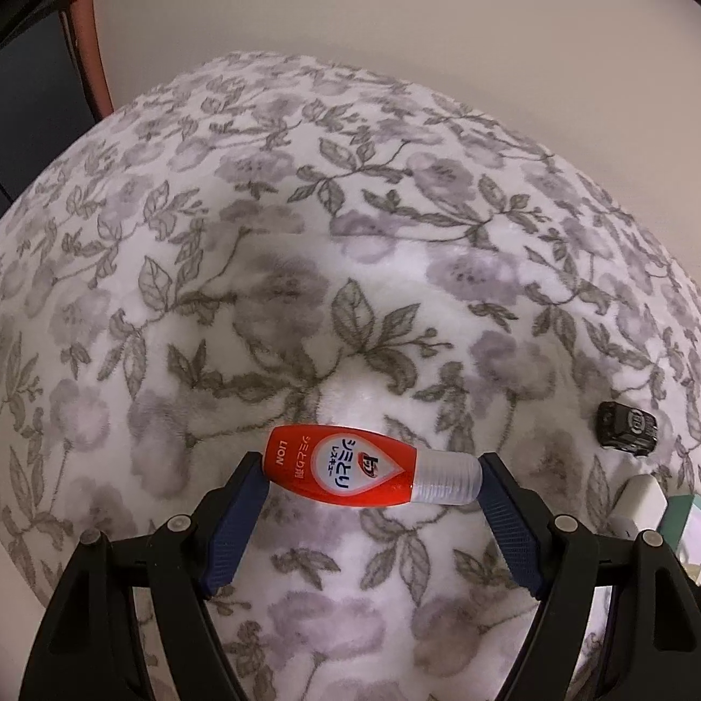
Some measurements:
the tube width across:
2.4 centimetres
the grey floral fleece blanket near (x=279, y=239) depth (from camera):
21.1 centimetres
